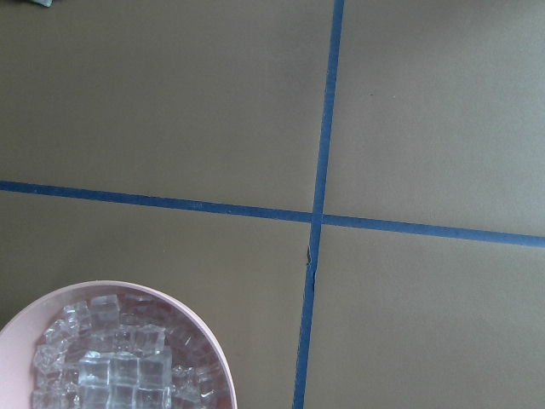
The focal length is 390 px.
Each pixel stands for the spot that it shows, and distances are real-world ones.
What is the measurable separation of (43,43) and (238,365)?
1.296 feet

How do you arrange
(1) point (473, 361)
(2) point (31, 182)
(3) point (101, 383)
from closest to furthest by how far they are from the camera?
(3) point (101, 383) < (1) point (473, 361) < (2) point (31, 182)

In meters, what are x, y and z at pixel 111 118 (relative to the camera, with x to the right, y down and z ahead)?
(-0.169, -0.088, 0.412)

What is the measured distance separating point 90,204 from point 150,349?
164 millimetres

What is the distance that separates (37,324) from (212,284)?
0.497 feet

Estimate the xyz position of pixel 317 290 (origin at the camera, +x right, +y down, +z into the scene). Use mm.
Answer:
(43, 86, 390)

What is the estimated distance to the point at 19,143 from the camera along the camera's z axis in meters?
0.41

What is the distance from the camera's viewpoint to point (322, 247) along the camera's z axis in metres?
0.39

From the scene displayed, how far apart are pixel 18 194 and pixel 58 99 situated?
10.8 cm

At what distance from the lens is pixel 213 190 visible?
40.2cm

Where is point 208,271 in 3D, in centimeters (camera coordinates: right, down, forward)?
(-6.5, 6.8, 39.4)

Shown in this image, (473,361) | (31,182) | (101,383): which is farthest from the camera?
(31,182)

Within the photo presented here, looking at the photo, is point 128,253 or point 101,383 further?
point 128,253

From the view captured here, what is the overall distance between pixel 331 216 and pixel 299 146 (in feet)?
0.26

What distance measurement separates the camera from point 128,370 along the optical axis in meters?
0.33

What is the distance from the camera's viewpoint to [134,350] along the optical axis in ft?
1.10

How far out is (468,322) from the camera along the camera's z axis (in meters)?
0.38

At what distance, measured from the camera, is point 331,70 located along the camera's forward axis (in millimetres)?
411

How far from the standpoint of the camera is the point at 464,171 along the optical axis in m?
0.40

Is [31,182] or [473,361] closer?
[473,361]

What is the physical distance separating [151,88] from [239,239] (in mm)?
185

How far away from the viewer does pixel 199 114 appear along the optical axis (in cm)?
41.0
